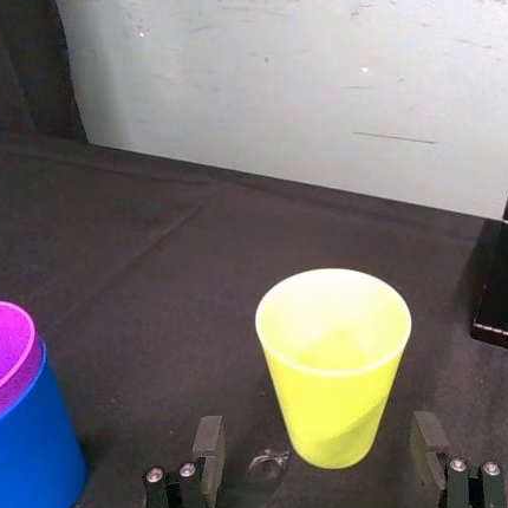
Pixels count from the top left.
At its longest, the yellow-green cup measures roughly 0.09 meters.
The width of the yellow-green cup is 0.06 meters.
